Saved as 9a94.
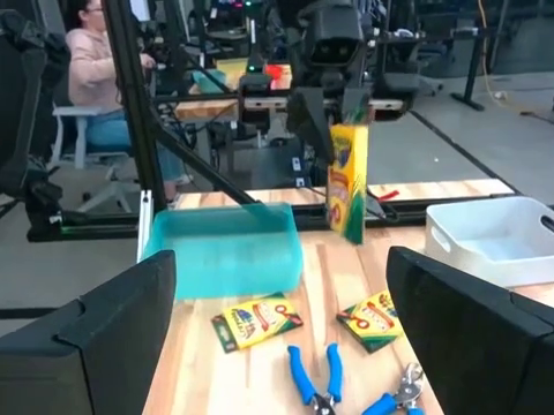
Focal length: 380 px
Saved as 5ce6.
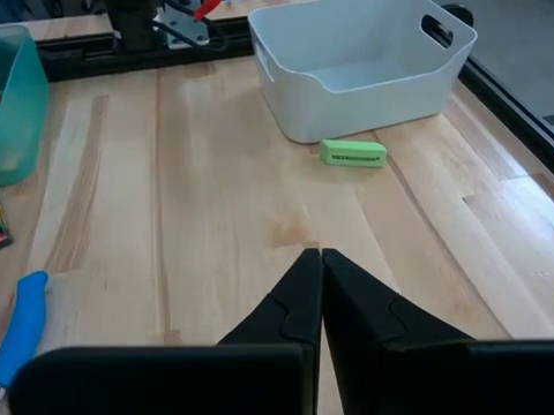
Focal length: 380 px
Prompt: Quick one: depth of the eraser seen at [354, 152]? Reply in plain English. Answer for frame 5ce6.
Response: The camera sees the eraser seen at [354, 152] at a depth of 334 millimeters.

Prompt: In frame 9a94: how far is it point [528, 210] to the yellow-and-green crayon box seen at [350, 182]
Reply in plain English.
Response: The yellow-and-green crayon box seen at [350, 182] lies at a distance from point [528, 210] of about 499 millimeters.

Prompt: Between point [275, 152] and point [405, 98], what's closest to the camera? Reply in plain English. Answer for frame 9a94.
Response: Of point [275, 152] and point [405, 98], the shallower in depth is point [405, 98].

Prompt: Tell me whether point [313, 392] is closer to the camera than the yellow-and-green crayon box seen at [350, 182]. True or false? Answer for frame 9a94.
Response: False.

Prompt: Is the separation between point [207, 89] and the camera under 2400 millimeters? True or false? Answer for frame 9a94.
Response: True.

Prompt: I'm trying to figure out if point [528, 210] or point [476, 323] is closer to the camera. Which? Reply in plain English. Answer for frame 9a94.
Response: Comparing point [528, 210] and point [476, 323], the smaller distance from the camera belongs to point [476, 323].

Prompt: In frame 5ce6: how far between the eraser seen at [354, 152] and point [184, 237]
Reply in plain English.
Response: The Euclidean distance from the eraser seen at [354, 152] to point [184, 237] measures 162 millimeters.

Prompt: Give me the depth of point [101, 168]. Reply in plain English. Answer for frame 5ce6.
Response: Along the camera's viewing axis, point [101, 168] is 356 millimeters out.

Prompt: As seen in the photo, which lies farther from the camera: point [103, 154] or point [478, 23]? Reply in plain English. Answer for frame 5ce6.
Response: In terms of distance to the camera, between point [103, 154] and point [478, 23] the larger belongs to point [478, 23].

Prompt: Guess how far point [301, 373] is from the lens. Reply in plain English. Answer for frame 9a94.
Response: Point [301, 373] sits 451 millimeters from the camera.

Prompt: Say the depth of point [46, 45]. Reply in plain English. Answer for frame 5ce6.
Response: From the lens, point [46, 45] is about 473 millimeters away.

